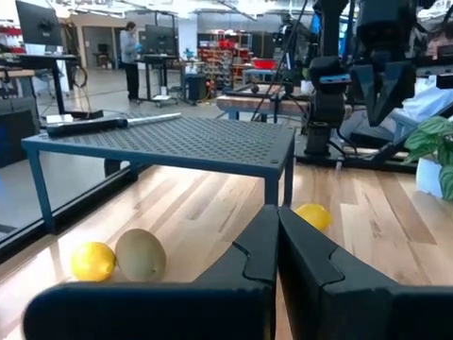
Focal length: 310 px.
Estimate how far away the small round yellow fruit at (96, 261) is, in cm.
35.2
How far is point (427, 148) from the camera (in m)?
0.636
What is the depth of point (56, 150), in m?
0.402
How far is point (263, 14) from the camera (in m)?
4.111
